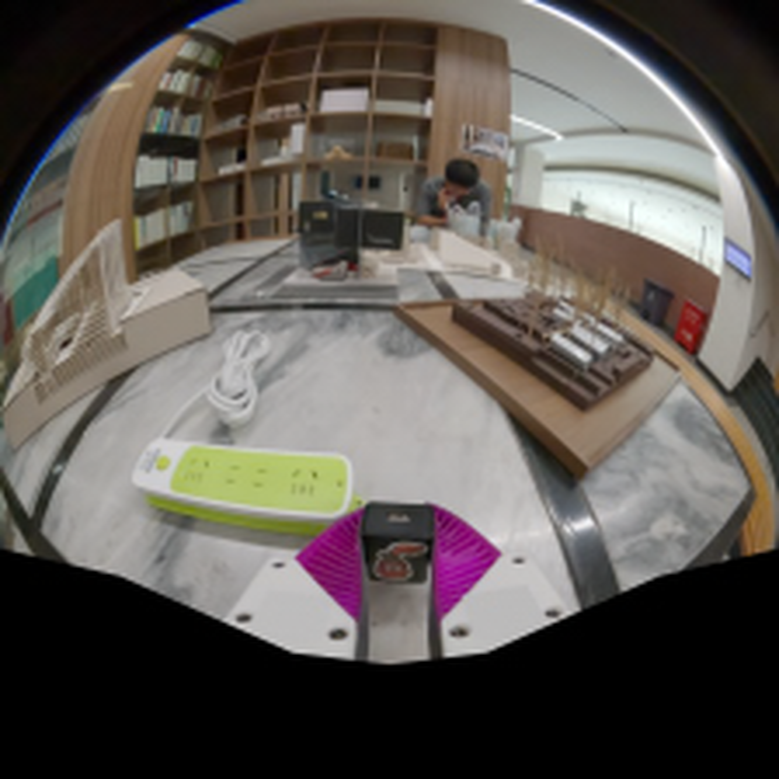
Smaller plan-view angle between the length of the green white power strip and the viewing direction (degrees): 85
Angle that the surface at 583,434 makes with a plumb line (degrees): 89
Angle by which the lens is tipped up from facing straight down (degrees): 55
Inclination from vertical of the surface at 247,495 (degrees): 88
